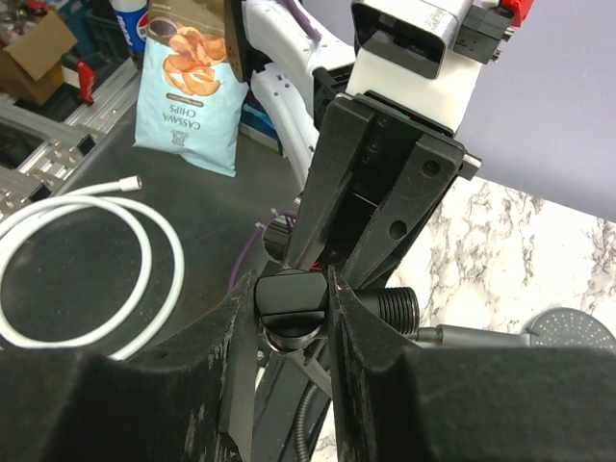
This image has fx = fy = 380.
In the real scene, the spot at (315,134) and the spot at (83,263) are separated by 39.6 centimetres, point to point.
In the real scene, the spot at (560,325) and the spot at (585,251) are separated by 17.4 centimetres, point to point.
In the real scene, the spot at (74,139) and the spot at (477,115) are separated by 69.0 centimetres, point to point.
